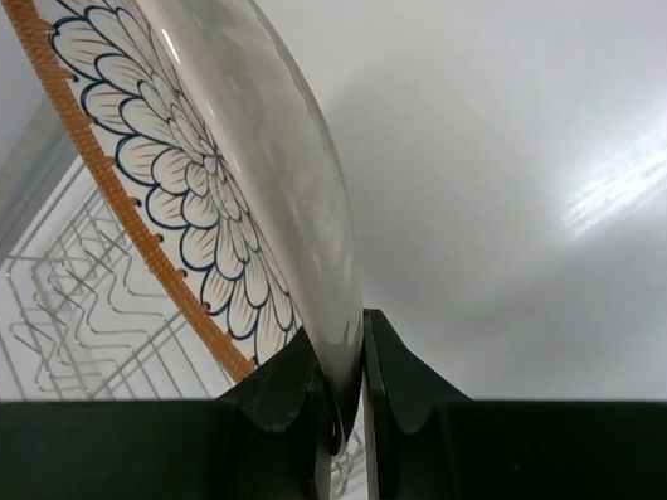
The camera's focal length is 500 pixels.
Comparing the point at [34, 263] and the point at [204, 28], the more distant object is the point at [34, 263].
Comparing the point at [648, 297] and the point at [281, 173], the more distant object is the point at [648, 297].
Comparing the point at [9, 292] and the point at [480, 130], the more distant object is the point at [9, 292].
